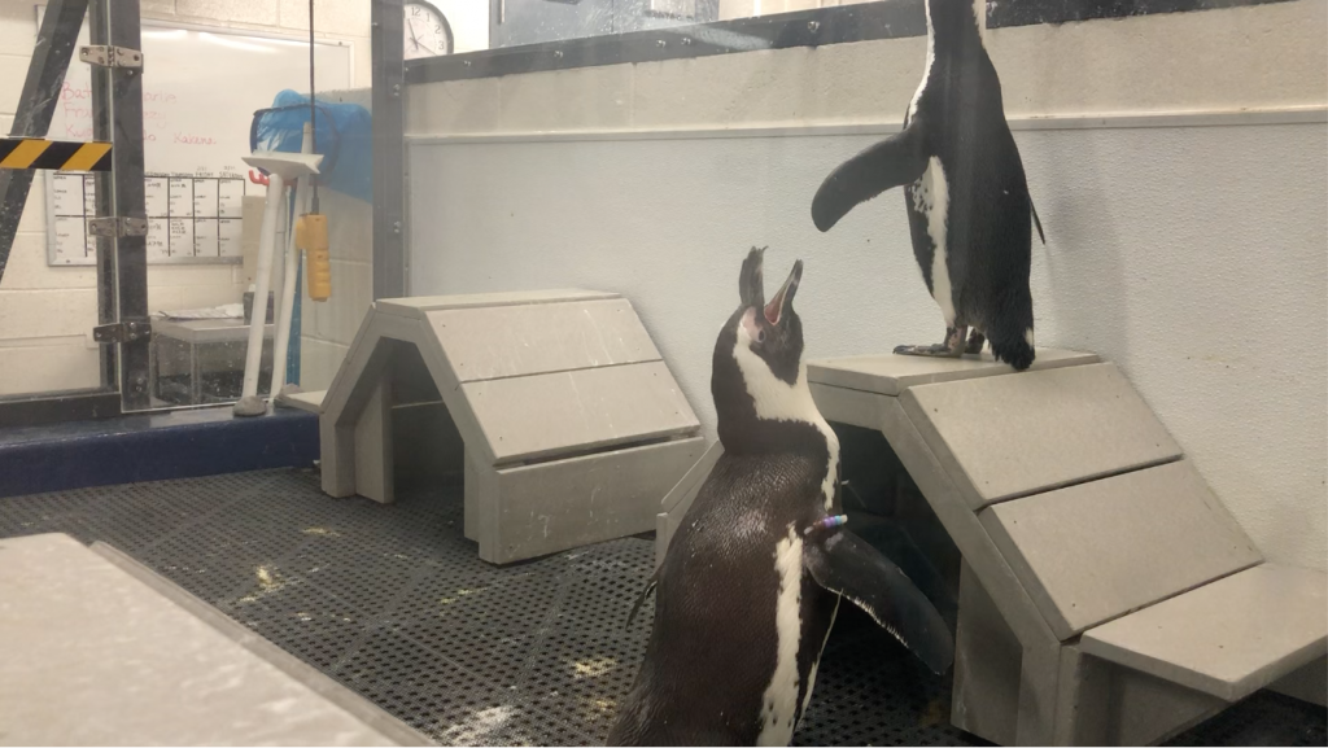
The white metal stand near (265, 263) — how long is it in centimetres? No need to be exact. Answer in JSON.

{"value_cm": 72}

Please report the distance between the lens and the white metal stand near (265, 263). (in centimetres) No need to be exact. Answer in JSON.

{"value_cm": 455}

